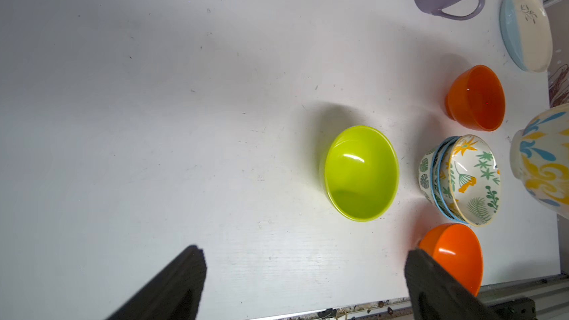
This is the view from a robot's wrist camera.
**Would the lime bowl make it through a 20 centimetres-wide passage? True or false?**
true

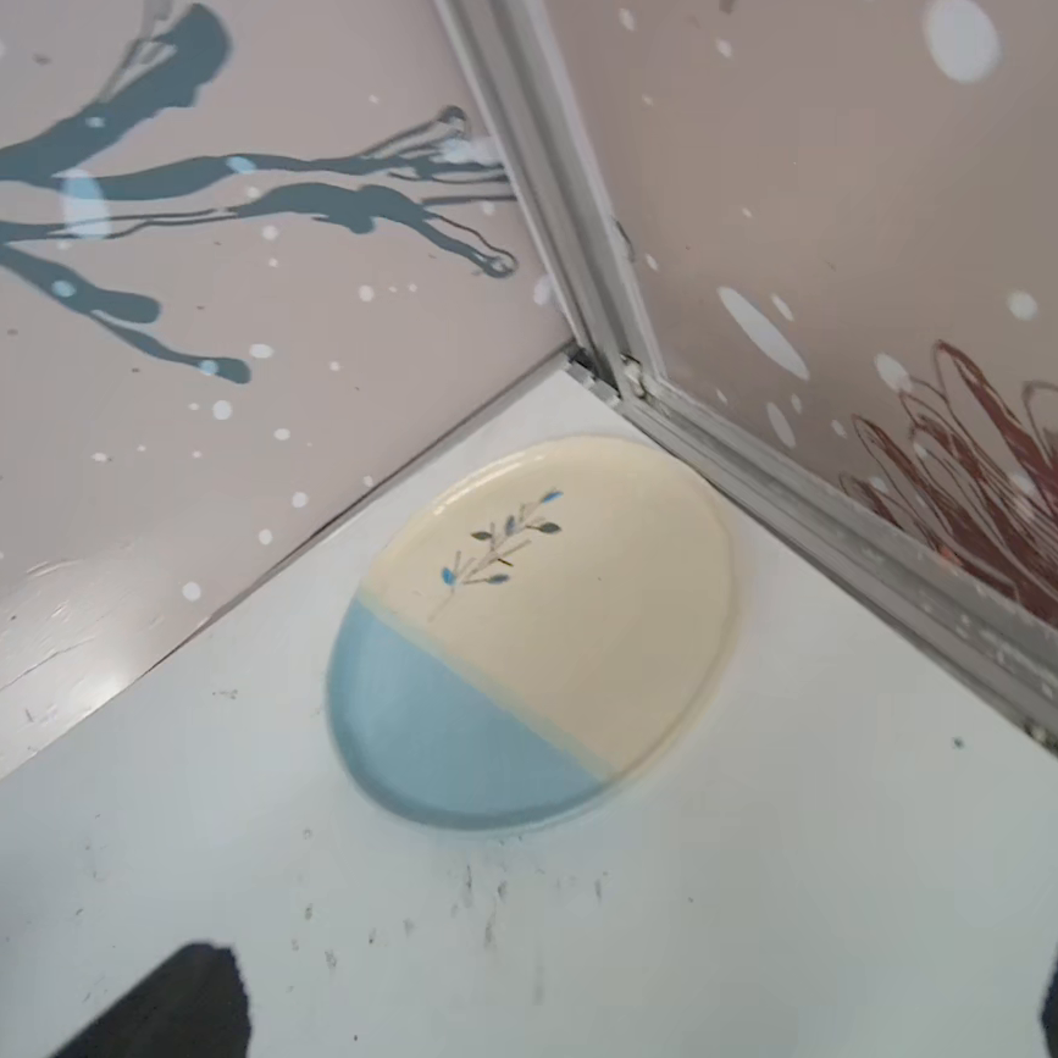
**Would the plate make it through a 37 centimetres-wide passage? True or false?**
true

